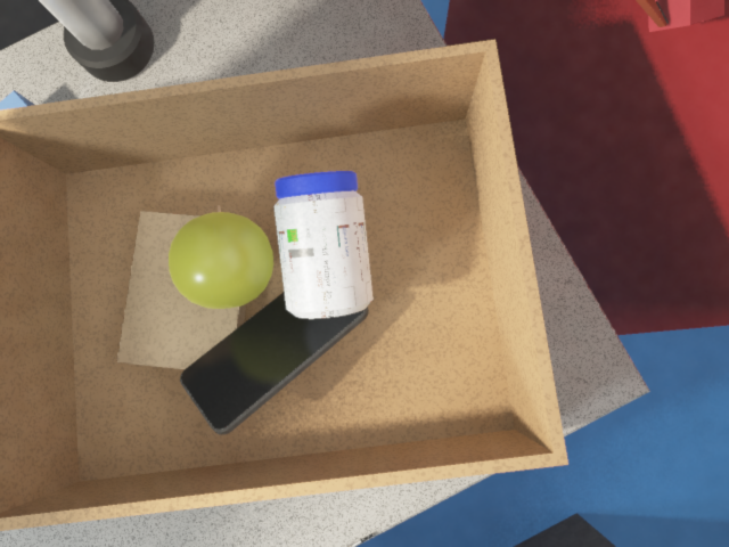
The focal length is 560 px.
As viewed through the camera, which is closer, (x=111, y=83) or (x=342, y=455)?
(x=342, y=455)

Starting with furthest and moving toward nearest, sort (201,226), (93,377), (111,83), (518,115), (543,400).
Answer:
(518,115)
(111,83)
(93,377)
(201,226)
(543,400)

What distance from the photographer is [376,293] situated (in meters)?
0.500

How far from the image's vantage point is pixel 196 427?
49.1 centimetres

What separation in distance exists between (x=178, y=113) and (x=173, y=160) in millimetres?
97

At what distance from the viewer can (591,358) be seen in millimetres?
485

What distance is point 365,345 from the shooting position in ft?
1.621

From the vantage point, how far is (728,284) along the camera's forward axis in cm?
57.5

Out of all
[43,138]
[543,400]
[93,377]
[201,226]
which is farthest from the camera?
[93,377]

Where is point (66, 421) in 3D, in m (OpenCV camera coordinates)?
(-0.259, 0.128, 0.483)

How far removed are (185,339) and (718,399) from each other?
1.182 metres

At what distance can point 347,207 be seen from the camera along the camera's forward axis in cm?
40.6

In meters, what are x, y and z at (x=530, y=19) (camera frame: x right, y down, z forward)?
(0.206, -0.315, 0.690)

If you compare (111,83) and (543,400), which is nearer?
(543,400)

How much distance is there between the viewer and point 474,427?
0.479 metres

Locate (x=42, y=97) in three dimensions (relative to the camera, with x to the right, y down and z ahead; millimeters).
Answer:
(-318, -174, 549)

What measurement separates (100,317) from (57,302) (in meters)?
0.038

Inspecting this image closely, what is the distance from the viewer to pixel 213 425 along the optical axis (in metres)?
0.423

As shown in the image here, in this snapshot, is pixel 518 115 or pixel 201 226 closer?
pixel 201 226

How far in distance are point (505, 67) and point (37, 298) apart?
0.682m

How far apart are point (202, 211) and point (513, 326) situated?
298 millimetres

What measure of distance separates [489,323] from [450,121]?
191 millimetres

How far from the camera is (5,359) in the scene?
1.366 feet
